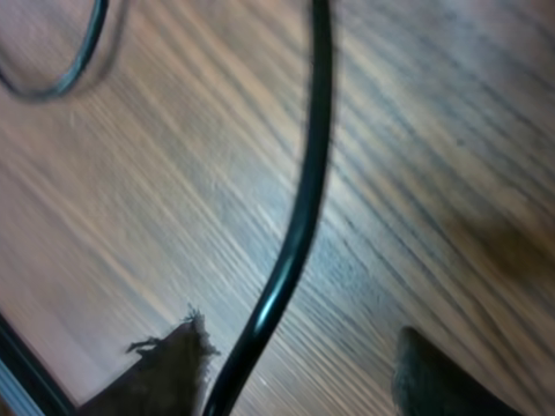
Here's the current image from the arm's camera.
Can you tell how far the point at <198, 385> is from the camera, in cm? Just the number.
8.9

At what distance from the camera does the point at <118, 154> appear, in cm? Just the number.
18.2

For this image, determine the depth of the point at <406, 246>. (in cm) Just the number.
11.8

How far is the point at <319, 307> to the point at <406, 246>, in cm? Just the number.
4.6

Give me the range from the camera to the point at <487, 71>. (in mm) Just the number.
90

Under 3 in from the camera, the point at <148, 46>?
no

